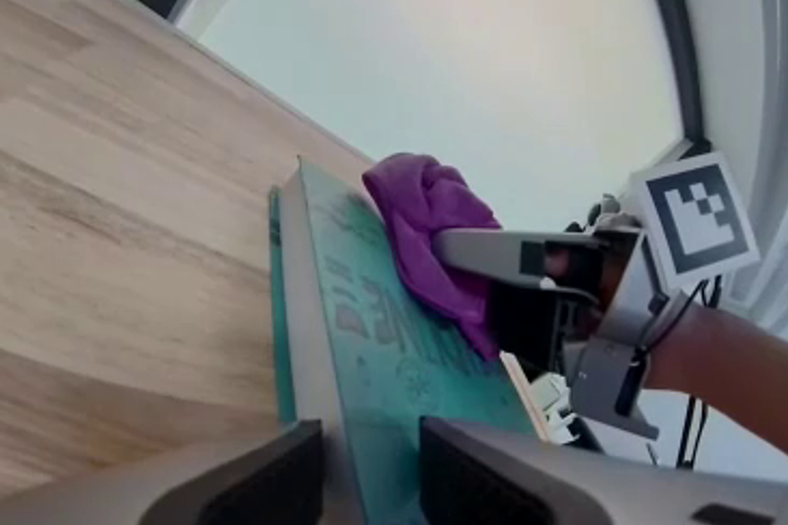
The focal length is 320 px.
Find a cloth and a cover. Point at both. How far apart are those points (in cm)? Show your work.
Cloth: pixel (418, 224), depth ≈ 20.7 cm
Cover: pixel (358, 341), depth ≈ 13.6 cm
Offset in the image plane ≈ 7.0 cm
Depth offset = 20.7 − 13.6 = 7.1 cm
Total distance = √(offset in the image plane² + depth offset²) = √(7.0² + 7.1²) = 10.0 cm
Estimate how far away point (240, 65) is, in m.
0.666
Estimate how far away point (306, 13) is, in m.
0.615
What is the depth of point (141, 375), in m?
0.091
